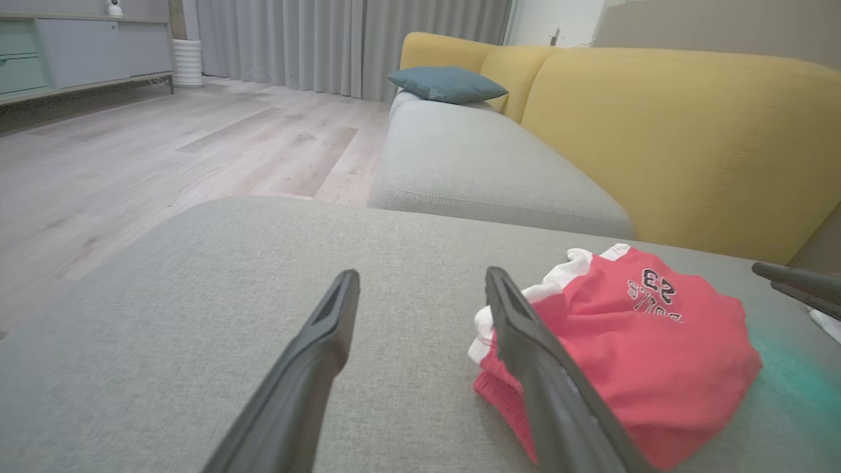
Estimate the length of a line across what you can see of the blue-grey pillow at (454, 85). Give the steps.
Real size ~ 65.1 cm
Edges: (389, 76), (508, 93)
Size in the image = sqrt((508 - 389)**2 + (93 - 76)**2) = 120 px
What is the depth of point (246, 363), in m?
0.211
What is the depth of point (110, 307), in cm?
24.2
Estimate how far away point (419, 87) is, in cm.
158.8
